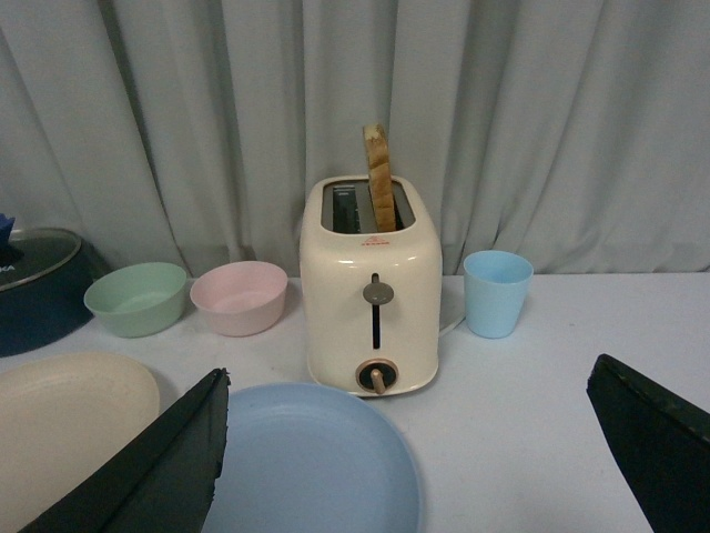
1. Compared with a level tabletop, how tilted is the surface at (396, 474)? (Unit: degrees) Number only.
33
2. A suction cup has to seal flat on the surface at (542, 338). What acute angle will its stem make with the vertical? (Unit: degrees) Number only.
0
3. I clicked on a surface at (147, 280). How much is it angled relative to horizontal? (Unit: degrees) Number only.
65
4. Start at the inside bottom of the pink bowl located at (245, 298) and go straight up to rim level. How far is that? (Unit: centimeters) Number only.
4
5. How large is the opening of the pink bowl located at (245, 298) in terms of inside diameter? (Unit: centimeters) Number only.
11
